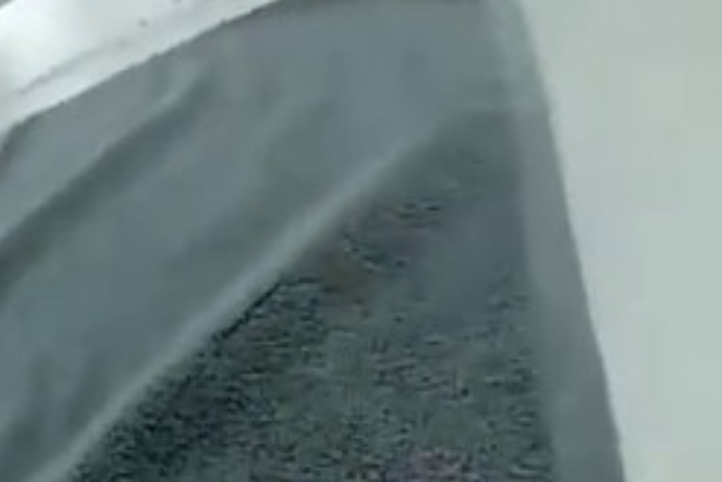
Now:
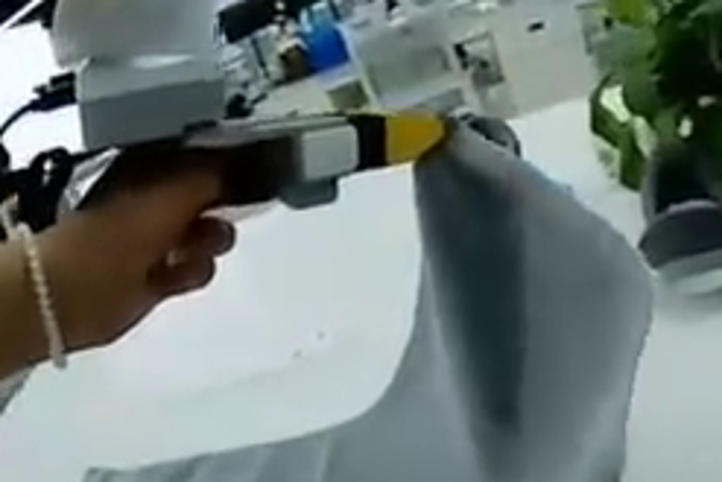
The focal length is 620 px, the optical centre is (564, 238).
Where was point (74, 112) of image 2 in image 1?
out of view
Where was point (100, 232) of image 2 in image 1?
out of view
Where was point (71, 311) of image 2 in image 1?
moved
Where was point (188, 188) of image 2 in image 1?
out of view
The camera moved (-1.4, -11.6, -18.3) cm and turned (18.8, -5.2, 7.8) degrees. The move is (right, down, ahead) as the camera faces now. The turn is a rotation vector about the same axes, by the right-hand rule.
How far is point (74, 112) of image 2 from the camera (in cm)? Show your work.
Match in image 1: out of view, so can't triangulate
Depth by eye ≈ 18.6 cm
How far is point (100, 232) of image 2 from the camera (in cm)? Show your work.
Match in image 1: out of view, so can't triangulate
Depth by eye ≈ 19.1 cm
